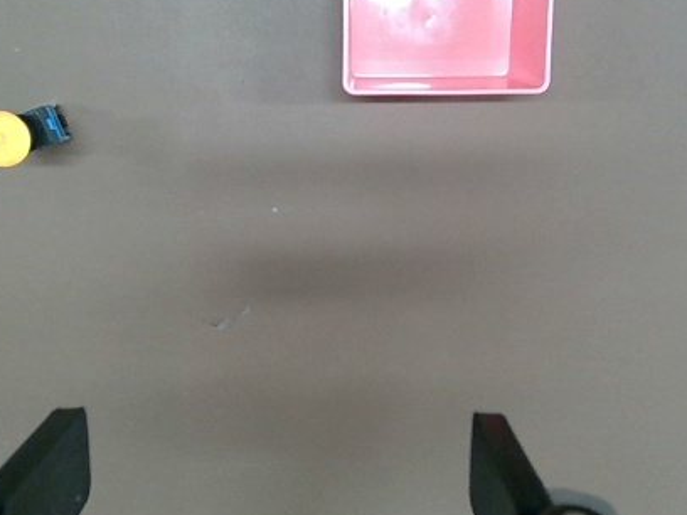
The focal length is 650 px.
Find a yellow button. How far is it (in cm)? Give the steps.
Pixel: (0, 138)
Endpoints: (2, 111), (2, 165)
Apparent span = 165 - 111 = 54 px
Physical span ~ 3.7 cm
Depth = focal length * physical span / apparent span = 650 * 3.7 / 54 = 44.5 cm
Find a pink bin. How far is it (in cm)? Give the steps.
Pixel: (447, 5)
Endpoints: (344, 12), (551, 12)
Apparent span = 551 - 344 = 207 px
Physical span ~ 15.4 cm
Depth = focal length * physical span / apparent span = 650 * 15.4 / 207 = 48.4 cm
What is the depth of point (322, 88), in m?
0.520
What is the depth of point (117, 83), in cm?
51.5
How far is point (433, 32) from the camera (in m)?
0.513
